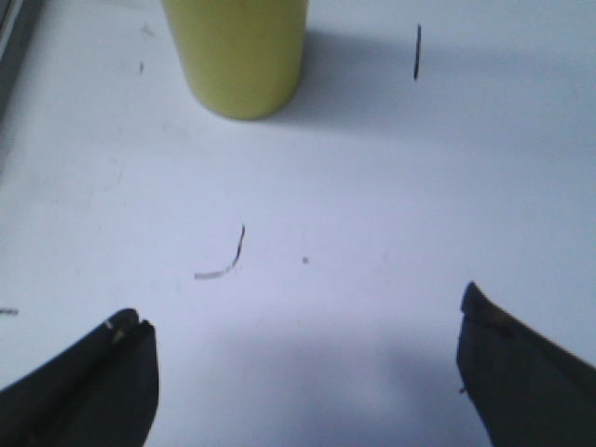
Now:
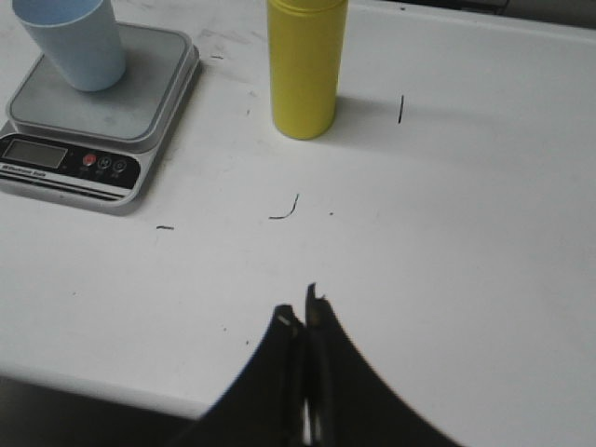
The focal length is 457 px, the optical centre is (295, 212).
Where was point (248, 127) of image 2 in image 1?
[145, 96]
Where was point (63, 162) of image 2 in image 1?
out of view
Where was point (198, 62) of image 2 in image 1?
out of view
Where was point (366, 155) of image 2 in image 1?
[360, 147]
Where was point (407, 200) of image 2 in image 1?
[433, 233]
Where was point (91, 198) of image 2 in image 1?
out of view
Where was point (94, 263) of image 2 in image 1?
out of view
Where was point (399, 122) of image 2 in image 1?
[415, 77]
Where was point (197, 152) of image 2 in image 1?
[51, 154]
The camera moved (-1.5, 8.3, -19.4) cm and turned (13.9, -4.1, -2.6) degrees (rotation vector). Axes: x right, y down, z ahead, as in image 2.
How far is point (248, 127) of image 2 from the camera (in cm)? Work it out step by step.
Same point in image 1: (145, 96)
Lens distortion: small
With the camera's turn undone = (145, 96) rotated by (-13.9, 4.1, 2.6) degrees = (187, 205)
Disparity in y = 205 - 127 = 78 px
Pixels from centre = 205 - 212 = -7 px
Depth = (focal length * move down - pixels from centre * move ahead) / disparity = (457 * 8.3 - (-7) * (-19.4)) / 78 = (3793.1 - 135.8) / 78 = 3657.3 / 78 = 46.9 cm
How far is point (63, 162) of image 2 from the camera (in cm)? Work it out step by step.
Same point in image 1: out of view, so can't triangulate
Estimated depth ~ 41.1 cm
